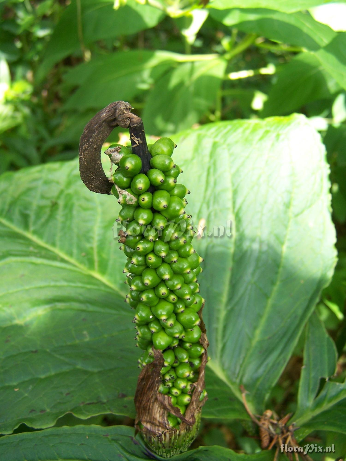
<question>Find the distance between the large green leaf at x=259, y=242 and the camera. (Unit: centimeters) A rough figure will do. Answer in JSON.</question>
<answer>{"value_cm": 31}</answer>
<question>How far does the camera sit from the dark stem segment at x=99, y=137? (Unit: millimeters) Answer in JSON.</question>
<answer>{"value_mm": 208}</answer>
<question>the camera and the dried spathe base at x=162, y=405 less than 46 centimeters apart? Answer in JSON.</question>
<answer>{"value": true}</answer>
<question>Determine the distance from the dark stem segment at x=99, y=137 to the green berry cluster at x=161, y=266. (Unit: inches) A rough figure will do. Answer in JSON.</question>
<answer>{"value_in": 2}</answer>
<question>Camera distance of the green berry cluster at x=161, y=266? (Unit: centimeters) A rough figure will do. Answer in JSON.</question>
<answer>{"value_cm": 22}</answer>
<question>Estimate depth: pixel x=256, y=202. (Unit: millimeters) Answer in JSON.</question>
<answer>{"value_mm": 315}</answer>
